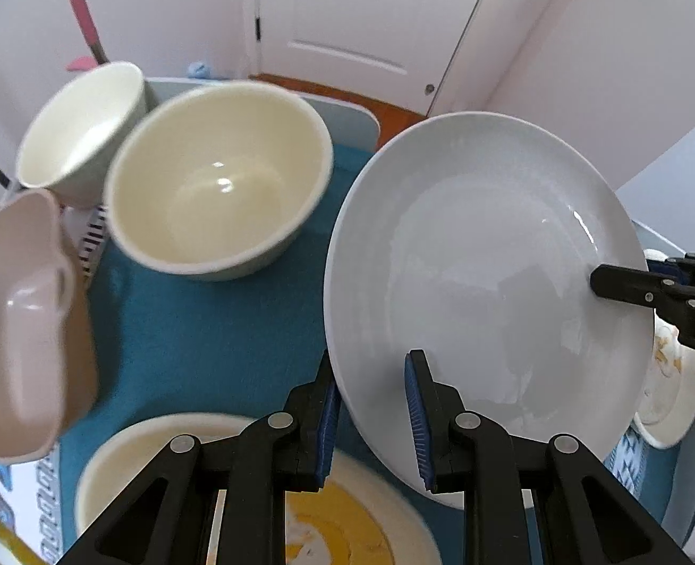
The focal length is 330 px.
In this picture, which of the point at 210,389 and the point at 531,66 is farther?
the point at 531,66

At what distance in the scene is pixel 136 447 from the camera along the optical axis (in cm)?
13.6

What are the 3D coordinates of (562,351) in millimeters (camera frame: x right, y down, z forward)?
(108, 35, 136)

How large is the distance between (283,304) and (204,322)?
5.8 centimetres

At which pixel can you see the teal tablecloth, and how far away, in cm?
(205, 334), 20.7 cm

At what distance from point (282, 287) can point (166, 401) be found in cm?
11.5

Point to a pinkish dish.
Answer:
(19, 323)

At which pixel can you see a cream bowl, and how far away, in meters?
(215,207), 0.213 meters

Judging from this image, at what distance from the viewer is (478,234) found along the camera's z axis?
0.143 metres

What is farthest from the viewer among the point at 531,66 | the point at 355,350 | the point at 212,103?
the point at 531,66

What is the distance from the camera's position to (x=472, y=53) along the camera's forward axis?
0.855 m

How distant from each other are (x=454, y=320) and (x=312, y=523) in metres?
0.137

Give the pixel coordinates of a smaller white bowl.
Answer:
(83, 121)

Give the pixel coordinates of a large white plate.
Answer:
(481, 281)

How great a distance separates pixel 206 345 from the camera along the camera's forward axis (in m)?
0.204

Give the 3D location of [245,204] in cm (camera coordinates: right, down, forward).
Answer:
(-7.1, -5.4, 21.4)

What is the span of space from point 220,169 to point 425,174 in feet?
0.501

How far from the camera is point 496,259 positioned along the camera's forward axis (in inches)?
5.65

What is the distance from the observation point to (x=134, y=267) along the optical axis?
0.705 ft

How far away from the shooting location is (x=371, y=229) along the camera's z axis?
129mm

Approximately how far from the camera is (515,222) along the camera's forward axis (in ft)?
0.475

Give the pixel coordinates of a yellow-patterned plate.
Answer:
(343, 552)

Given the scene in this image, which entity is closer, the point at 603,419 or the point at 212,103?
the point at 603,419
